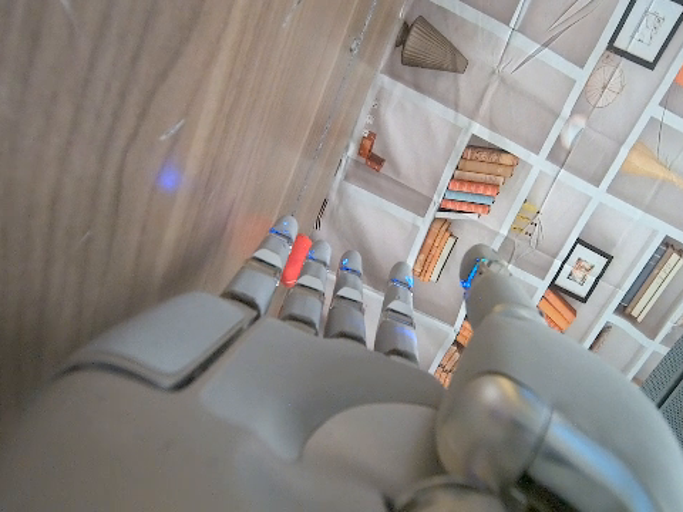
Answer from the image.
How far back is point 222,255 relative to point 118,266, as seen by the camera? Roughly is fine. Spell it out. One hundred one millimetres
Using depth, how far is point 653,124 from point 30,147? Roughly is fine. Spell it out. Eight hundred forty-two millimetres
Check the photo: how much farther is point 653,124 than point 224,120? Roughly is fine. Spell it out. Four hundred five millimetres
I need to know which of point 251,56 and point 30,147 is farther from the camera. Point 251,56
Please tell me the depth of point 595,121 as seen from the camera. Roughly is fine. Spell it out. Five hundred seventy-one millimetres
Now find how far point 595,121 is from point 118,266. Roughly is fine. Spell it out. Seven hundred fifty-eight millimetres
